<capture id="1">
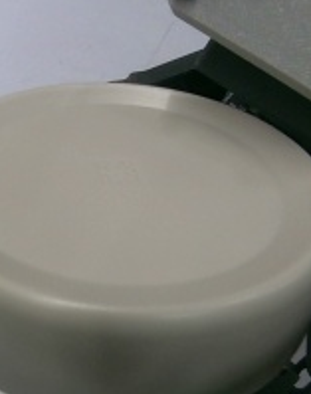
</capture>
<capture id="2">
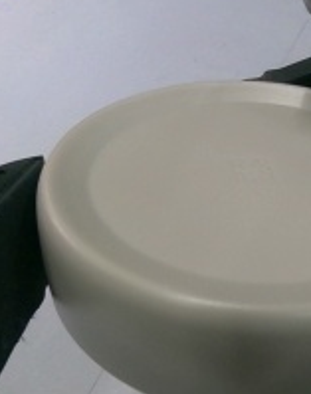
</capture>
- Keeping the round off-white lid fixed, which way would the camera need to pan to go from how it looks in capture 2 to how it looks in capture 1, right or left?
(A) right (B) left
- (A)
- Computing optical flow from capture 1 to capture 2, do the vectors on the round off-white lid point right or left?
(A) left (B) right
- (B)
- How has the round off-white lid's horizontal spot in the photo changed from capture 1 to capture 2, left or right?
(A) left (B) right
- (B)
